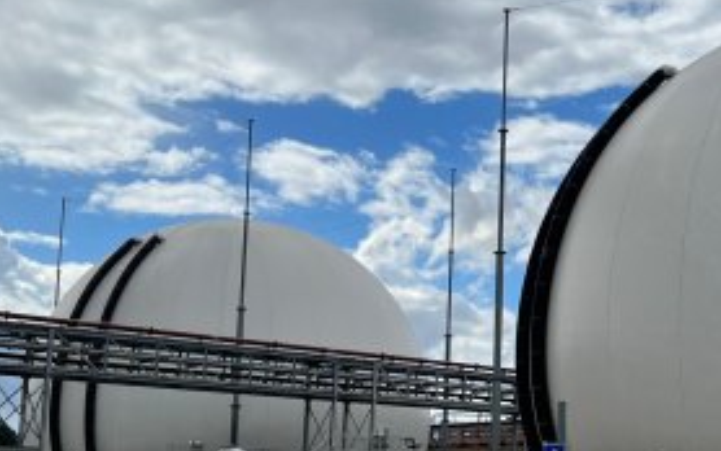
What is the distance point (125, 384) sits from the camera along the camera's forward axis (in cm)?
4158

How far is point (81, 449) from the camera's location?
153ft

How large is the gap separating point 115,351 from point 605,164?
20.2 meters

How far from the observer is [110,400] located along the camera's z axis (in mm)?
45692

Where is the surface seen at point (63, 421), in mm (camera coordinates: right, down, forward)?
(-11524, 7731, 48217)

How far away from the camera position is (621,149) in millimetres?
28132

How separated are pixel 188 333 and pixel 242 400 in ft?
11.1

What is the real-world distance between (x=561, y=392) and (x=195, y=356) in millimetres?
18296

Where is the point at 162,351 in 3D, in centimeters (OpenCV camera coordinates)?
(-663, 429, 4134)

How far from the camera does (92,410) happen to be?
4611 centimetres

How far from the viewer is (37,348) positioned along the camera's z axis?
39666mm

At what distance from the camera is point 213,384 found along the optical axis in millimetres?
41154

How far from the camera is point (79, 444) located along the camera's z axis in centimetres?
4694

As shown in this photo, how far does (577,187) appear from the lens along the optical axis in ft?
96.4

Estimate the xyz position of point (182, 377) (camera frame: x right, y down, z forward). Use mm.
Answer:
(-5939, 5165, 41186)
